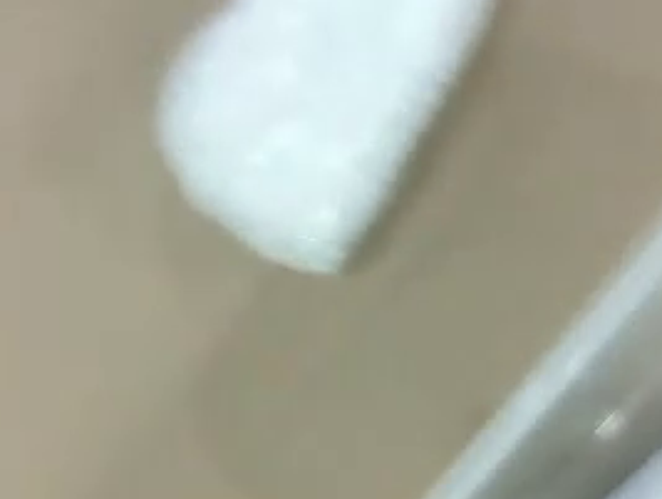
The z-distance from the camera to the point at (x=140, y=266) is 41 centimeters.
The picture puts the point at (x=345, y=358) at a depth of 39 centimeters.
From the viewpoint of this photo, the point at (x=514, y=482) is 38 centimeters away.
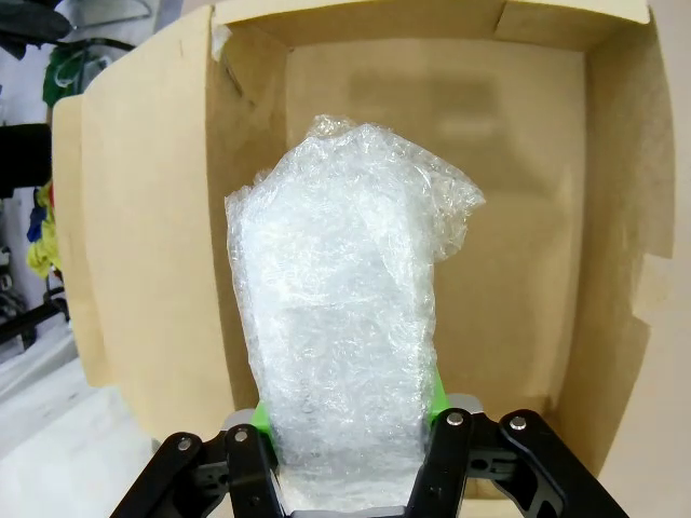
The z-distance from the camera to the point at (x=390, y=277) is 10 centimeters.
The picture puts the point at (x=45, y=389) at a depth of 108 centimeters.
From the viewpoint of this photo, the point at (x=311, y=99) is 22 centimeters away.
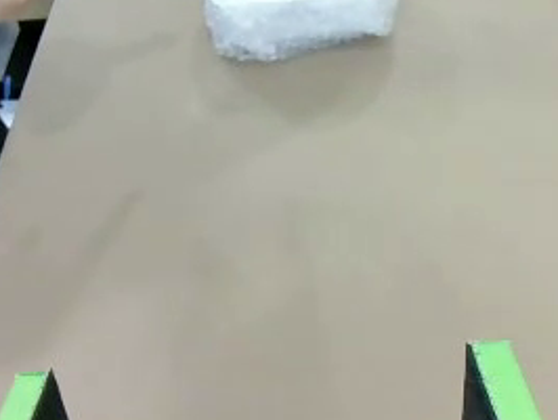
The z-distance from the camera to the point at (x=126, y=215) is 54 centimeters.
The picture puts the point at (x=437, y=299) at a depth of 49 centimeters.
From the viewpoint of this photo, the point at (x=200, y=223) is 53 centimeters away.
